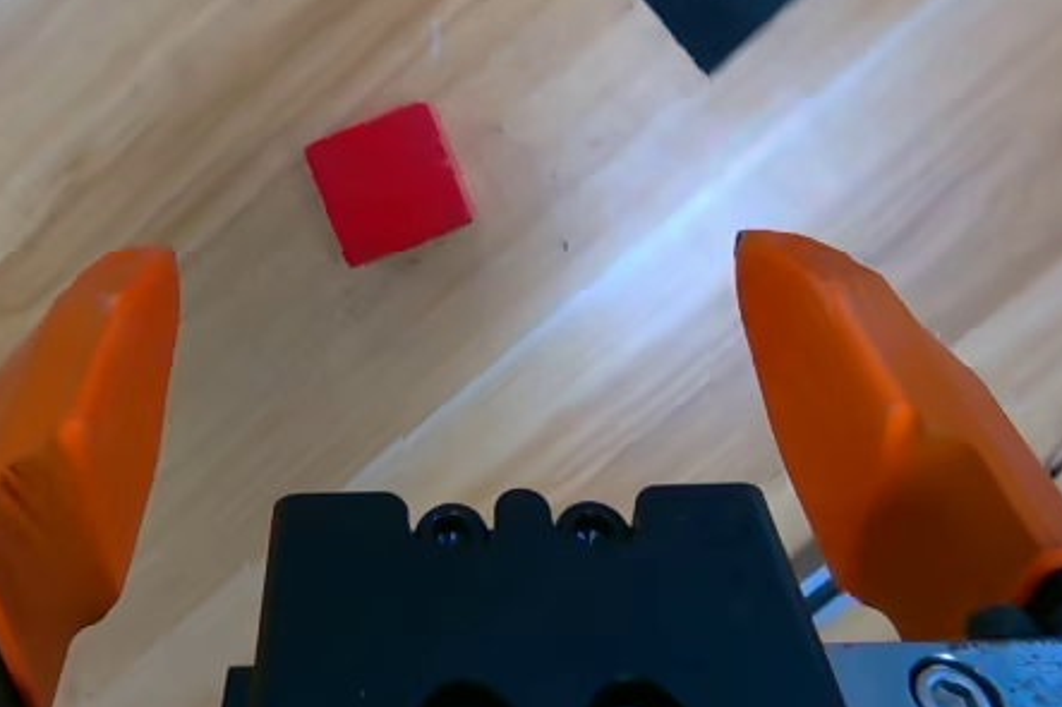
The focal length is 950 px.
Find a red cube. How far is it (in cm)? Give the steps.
Location: (389, 178)
Endpoints: (327, 209), (454, 158)
Size in pixels = sqrt((454 - 327)^2 + (209 - 158)^2) = 137 px
Actual size: about 4.1 cm
Depth = focal length * actual size / size in pixels = 950 * 4.1 / 137 = 28.4 cm
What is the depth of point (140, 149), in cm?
33.0
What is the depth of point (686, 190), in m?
0.312
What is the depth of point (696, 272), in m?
0.314
